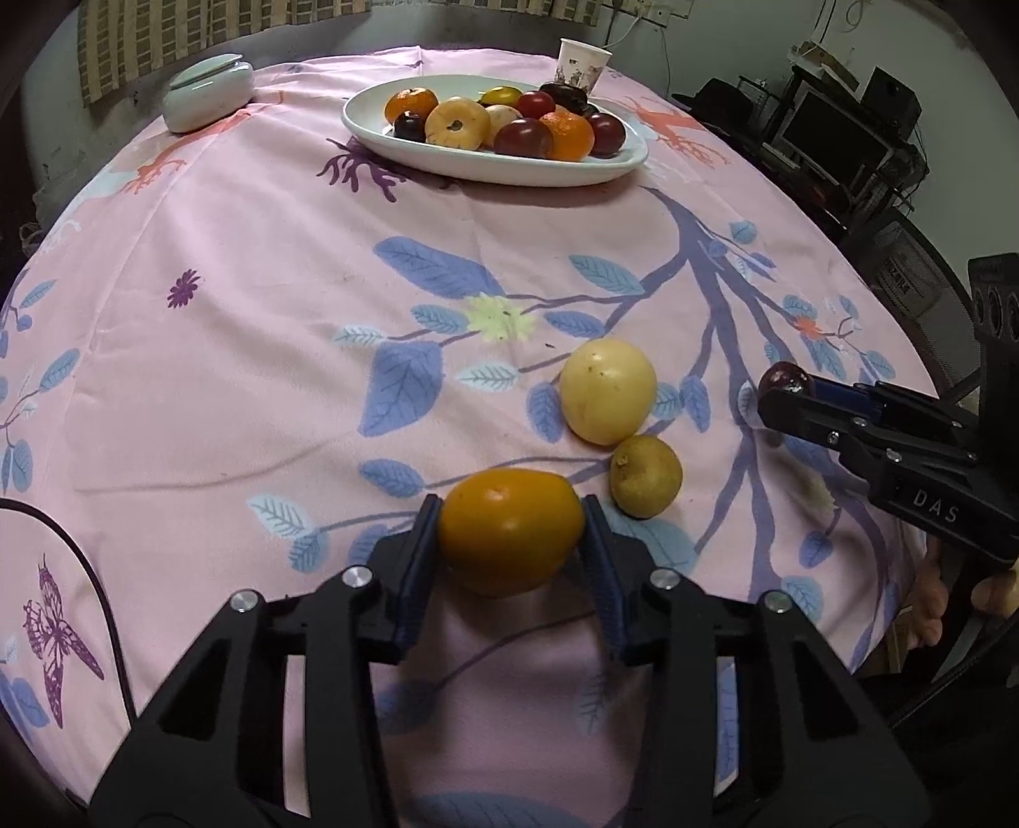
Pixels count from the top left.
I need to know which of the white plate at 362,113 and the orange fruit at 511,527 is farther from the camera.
My answer is the white plate.
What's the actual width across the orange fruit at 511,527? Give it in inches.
Approximately 1.6 inches.
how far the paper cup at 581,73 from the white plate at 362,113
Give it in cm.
Just about 32.2 centimetres.
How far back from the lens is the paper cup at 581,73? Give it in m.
The paper cup at 581,73 sits about 0.374 metres away.
